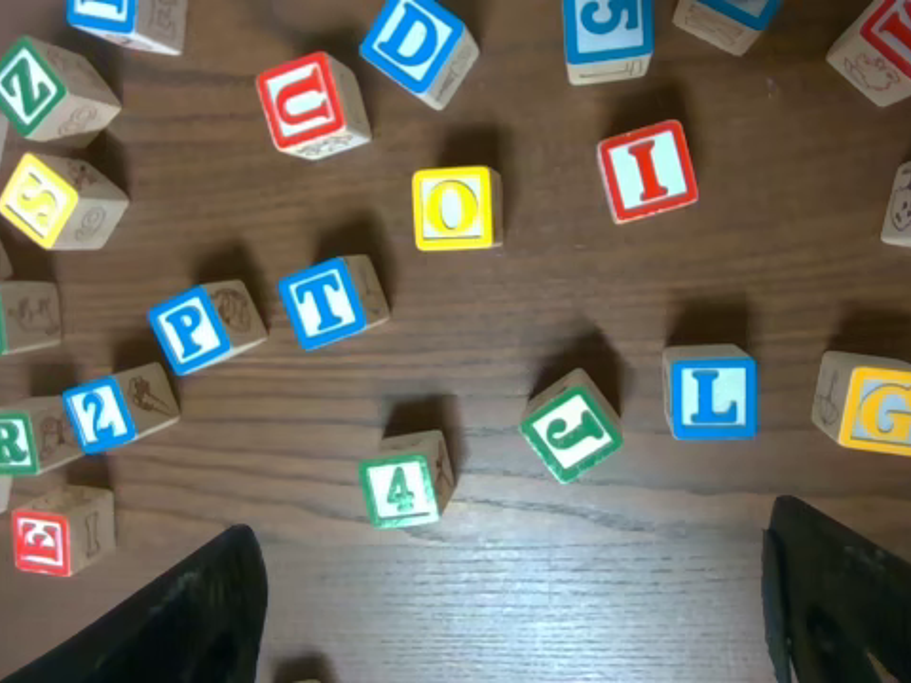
If one person said the red-faced cube at column 644, row 160 is left of the yellow cube at column 458, row 221 and another said the yellow cube at column 458, row 221 is left of the red-faced cube at column 644, row 160, which claim would be wrong, the second claim or the first claim?
A) the second claim
B) the first claim
B
Suppose the red-faced cube at column 644, row 160 stays put and the yellow cube at column 458, row 221 is blown toward it. Would the yellow cube at column 458, row 221 drift to the right in the photo?
A) no
B) yes
B
